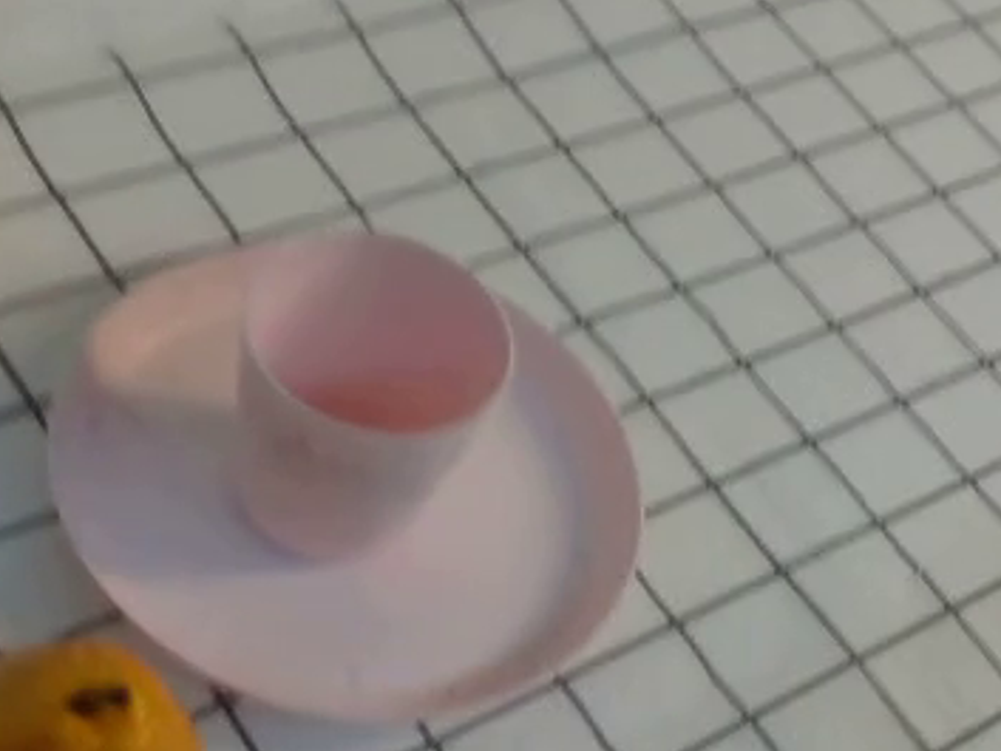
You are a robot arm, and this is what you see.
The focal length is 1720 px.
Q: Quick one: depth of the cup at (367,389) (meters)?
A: approx. 0.534 m
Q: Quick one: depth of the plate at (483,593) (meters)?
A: approx. 0.540 m
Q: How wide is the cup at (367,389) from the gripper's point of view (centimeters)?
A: approx. 7.5 cm
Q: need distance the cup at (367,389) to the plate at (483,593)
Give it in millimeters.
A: approx. 73 mm
